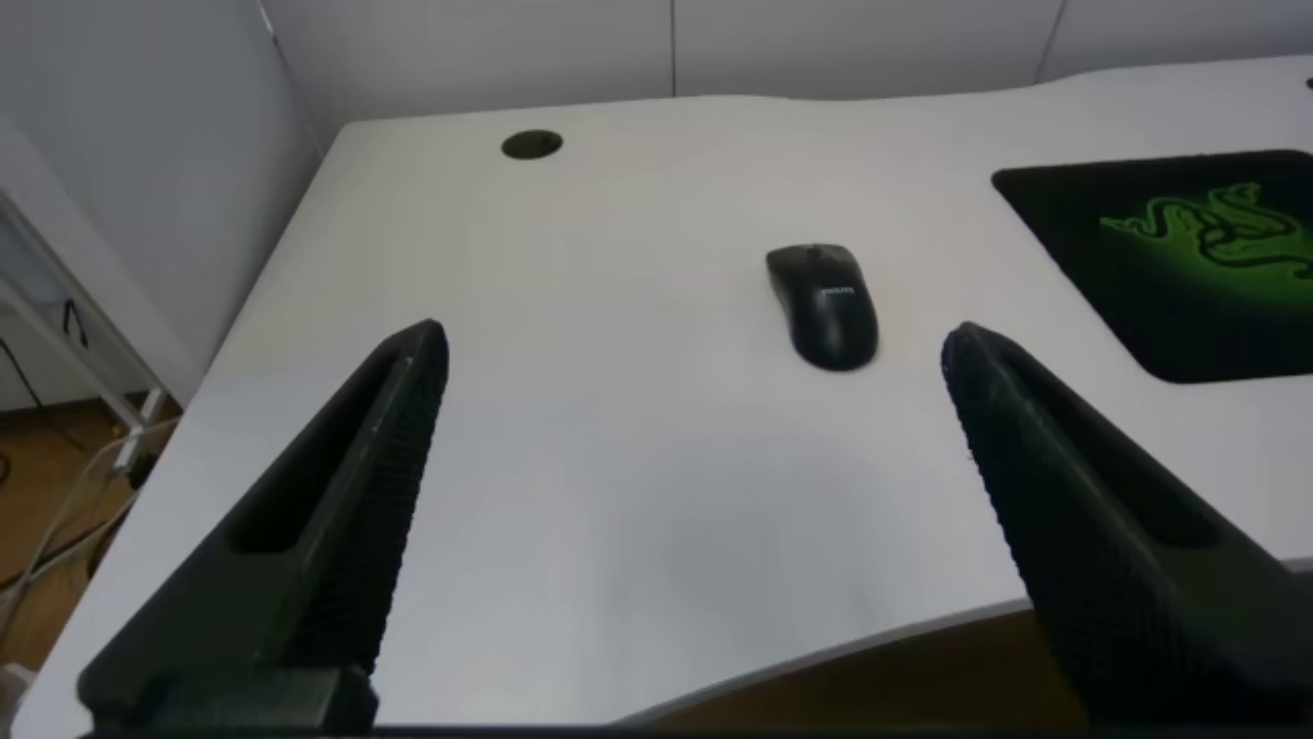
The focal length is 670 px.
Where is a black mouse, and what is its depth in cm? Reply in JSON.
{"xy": [817, 284], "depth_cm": 42.0}
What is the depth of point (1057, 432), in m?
0.091
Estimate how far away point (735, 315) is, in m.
0.453
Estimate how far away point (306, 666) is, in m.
0.069
